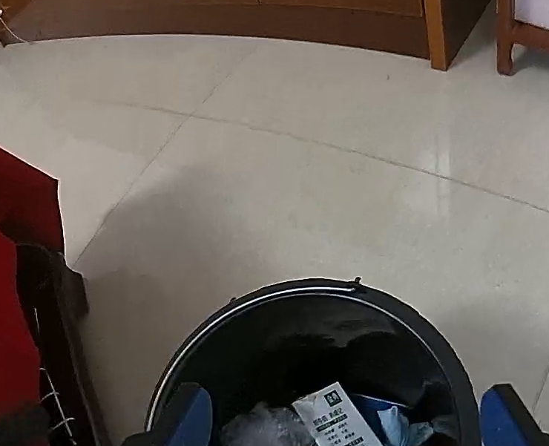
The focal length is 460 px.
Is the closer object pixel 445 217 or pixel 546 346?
pixel 546 346

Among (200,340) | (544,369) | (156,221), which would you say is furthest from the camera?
(156,221)

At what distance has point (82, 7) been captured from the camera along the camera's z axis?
1.340 metres

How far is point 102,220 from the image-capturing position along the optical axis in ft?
2.812

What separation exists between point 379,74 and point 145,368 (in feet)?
2.185

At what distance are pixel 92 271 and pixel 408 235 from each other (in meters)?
0.552

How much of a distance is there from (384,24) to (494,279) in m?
0.536

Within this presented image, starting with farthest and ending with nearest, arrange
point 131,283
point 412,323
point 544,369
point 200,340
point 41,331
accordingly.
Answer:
point 131,283 → point 41,331 → point 544,369 → point 200,340 → point 412,323

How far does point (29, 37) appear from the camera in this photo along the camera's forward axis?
1.782 metres

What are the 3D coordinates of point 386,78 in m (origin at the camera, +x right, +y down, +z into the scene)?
(0.204, -0.280, 0.823)

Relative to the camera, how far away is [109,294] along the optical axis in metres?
0.739

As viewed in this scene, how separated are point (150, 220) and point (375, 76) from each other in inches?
19.63

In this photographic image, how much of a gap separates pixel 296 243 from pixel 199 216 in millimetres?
192

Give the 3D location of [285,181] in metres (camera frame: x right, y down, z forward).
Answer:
(0.018, -0.068, 0.748)

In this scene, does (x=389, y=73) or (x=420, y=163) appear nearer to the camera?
(x=420, y=163)

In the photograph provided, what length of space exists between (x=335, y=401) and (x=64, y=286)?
0.481 m

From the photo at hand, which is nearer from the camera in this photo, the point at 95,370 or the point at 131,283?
the point at 95,370

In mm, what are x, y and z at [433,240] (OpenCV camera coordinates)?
(217, 23, 599)

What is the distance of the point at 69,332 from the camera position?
1.964ft

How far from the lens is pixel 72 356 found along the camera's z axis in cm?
56.7

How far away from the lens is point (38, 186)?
0.655 metres

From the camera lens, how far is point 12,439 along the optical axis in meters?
0.131

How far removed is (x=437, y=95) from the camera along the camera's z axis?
757 millimetres
